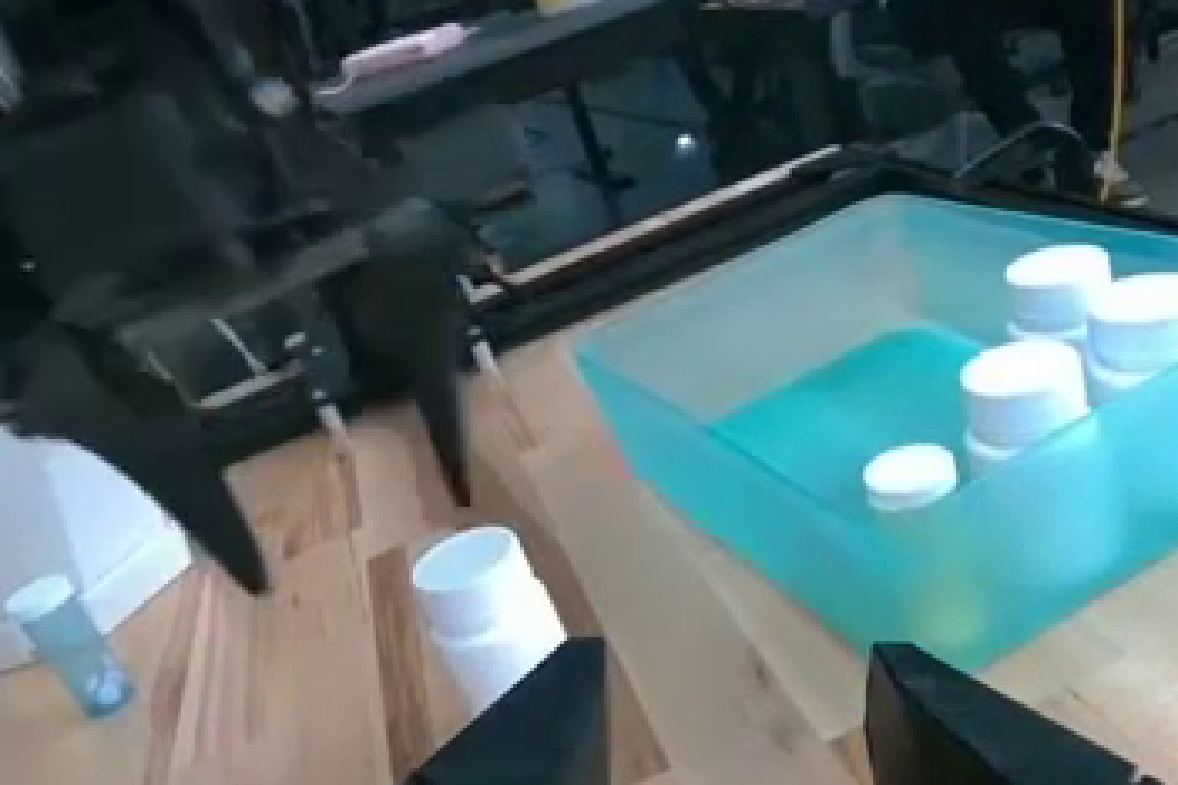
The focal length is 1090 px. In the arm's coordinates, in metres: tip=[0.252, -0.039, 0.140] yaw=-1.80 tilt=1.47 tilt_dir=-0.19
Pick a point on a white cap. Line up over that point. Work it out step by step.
White cap: at (1149, 320)
Going straight down, the gripper lands: below the image
Error right in the image ≈ 0.123 m
Error up in the image ≈ 0.238 m
Image right, in the arm's axes = (cos(yaw), sin(yaw)) = (cos(-1.80), sin(-1.80)) = (-0.227, -0.974)
Image up, in the arm's axes = (-sin(yaw), cos(yaw)) = (0.974, -0.227)
Move = error right * image right + error up * image up = 0.123 * (-0.227, -0.974) + 0.238 * (0.974, -0.227) = (0.204, -0.174) m
Target = tip + move = (0.252, -0.039) + (0.204, -0.174) = (0.456, -0.213) m
Length of the move = sqrt(0.204^2 + (-0.174)^2) = 0.268 m
Lined up before moving (within 0.02 m)? 0.268 >= 0.02, so no
